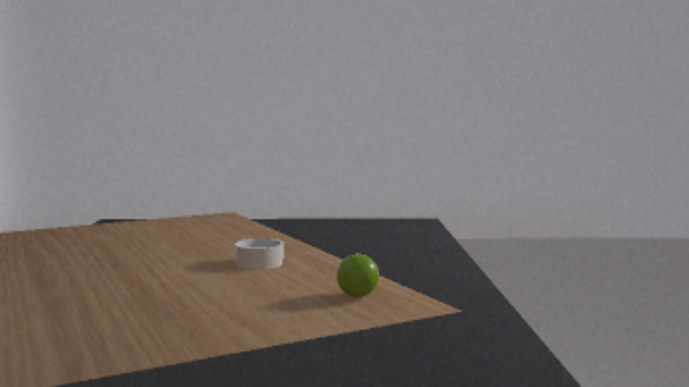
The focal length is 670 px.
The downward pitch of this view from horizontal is 8 degrees.
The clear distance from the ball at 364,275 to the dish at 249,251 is 126 mm.
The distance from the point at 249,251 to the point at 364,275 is 179 mm.
